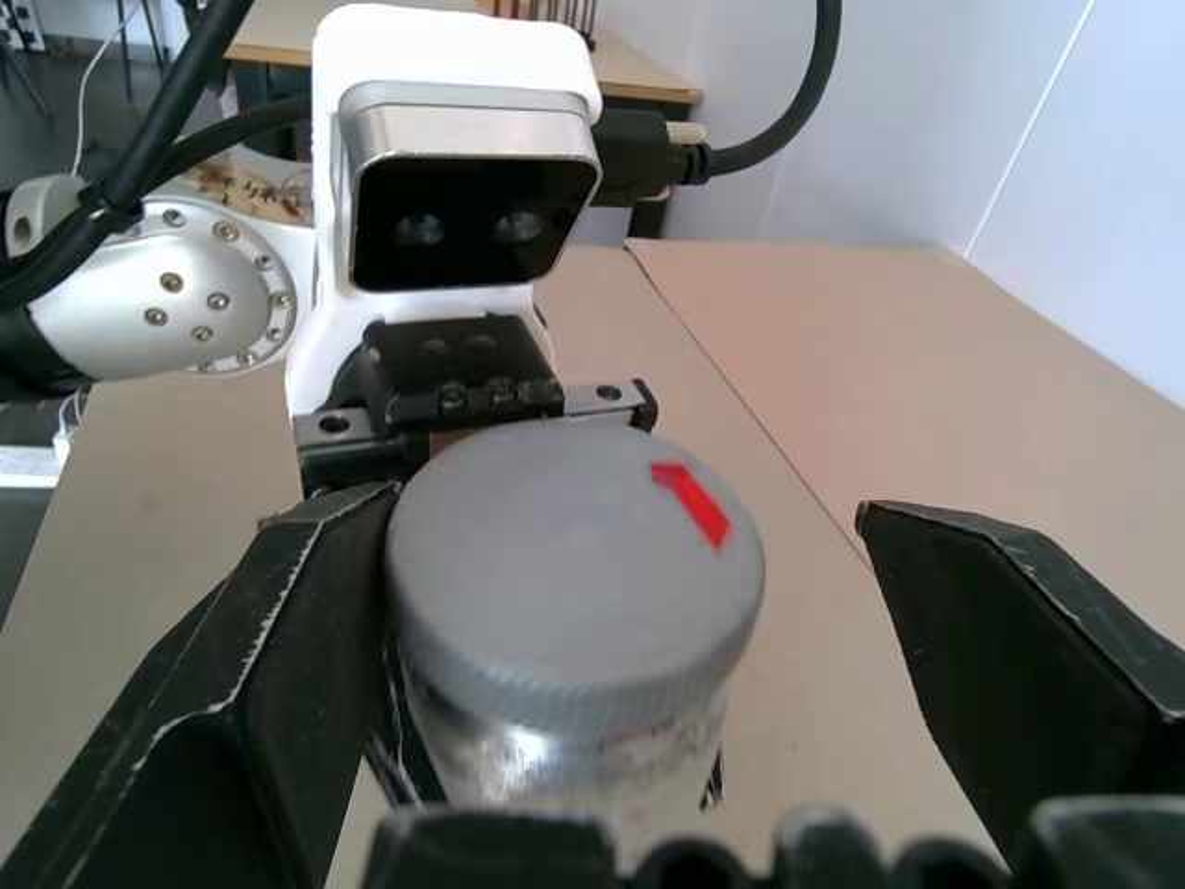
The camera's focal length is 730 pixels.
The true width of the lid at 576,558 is 4.6 cm.
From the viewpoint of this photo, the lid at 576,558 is 8.9 cm away.
